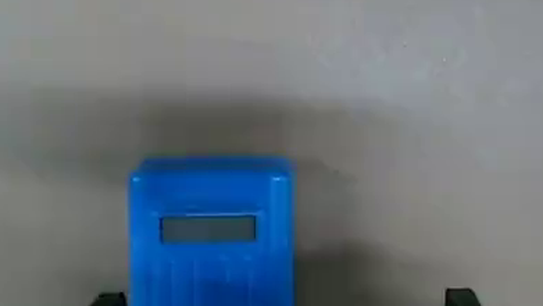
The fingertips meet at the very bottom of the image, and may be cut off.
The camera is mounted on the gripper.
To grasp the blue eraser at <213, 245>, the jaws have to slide left.
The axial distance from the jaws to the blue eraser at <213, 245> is 0.6in.
